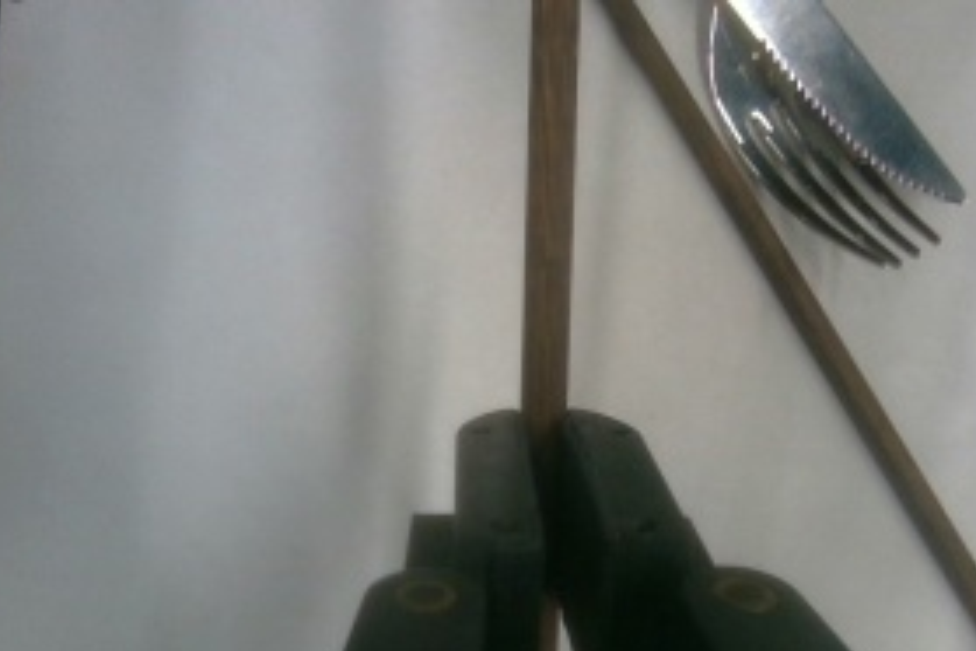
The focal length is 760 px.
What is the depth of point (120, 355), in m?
0.135
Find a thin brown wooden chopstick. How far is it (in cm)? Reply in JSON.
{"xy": [725, 176], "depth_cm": 15.7}
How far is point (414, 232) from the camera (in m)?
0.145
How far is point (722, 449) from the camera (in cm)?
16.4
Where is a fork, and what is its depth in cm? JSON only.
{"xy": [816, 176], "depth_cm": 15.9}
